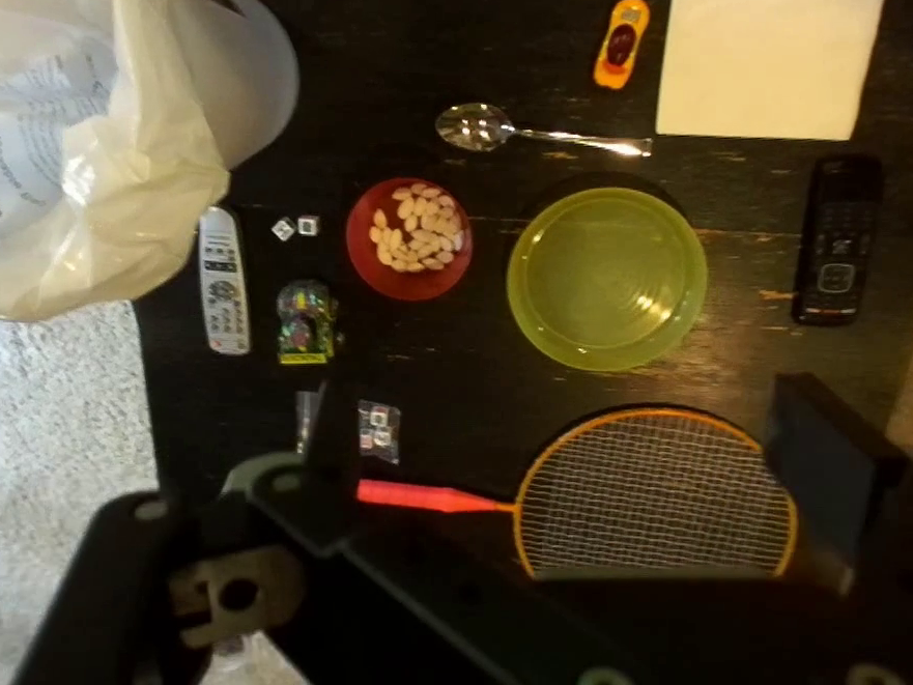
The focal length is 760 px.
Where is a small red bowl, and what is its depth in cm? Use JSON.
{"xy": [409, 289], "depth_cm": 78.2}
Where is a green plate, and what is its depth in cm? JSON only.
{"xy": [605, 276], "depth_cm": 74.8}
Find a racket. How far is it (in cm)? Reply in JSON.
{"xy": [656, 487], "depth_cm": 83.2}
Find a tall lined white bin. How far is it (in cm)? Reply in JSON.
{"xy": [170, 146], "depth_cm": 47.4}
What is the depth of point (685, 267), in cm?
72.8
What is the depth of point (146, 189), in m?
0.479
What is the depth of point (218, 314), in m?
0.849
